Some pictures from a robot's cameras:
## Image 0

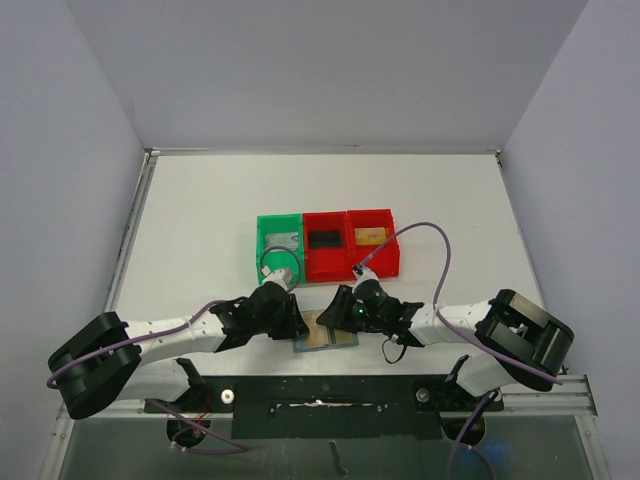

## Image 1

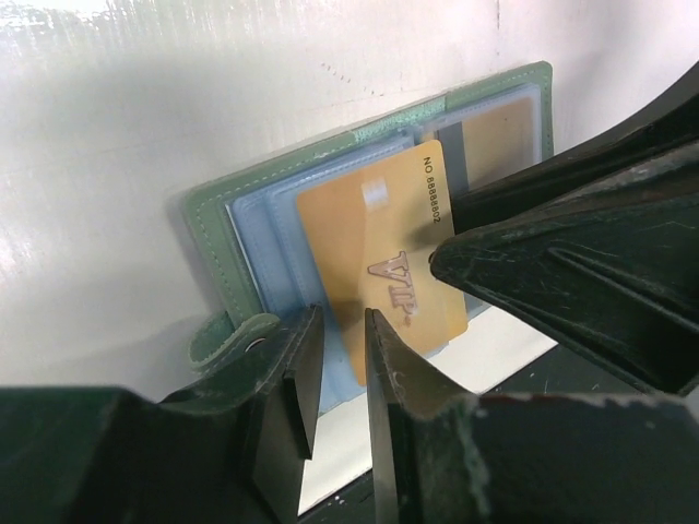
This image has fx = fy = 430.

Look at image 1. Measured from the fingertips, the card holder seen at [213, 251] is 4.8 cm away.
